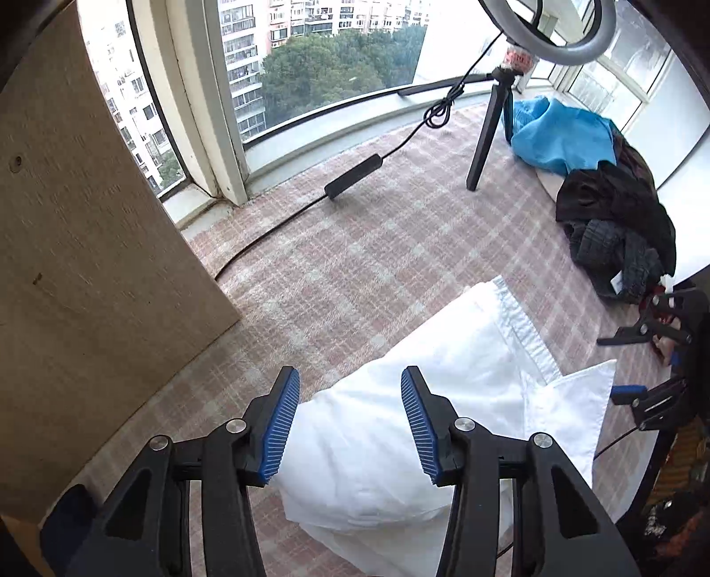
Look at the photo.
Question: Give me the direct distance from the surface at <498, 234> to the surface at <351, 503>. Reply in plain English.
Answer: The straight-line distance between the surface at <498, 234> and the surface at <351, 503> is 29 centimeters.

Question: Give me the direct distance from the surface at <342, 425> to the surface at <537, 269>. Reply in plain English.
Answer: The straight-line distance between the surface at <342, 425> and the surface at <537, 269> is 27 centimeters.

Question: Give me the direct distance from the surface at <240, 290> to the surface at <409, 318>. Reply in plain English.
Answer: The straight-line distance between the surface at <240, 290> and the surface at <409, 318> is 14 centimeters.

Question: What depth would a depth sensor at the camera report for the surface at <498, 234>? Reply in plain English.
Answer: The surface at <498, 234> is at a depth of 27 centimeters.

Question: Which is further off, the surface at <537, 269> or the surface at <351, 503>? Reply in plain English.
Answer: Of the surface at <537, 269> and the surface at <351, 503>, the more distant from the viewpoint is the surface at <537, 269>.

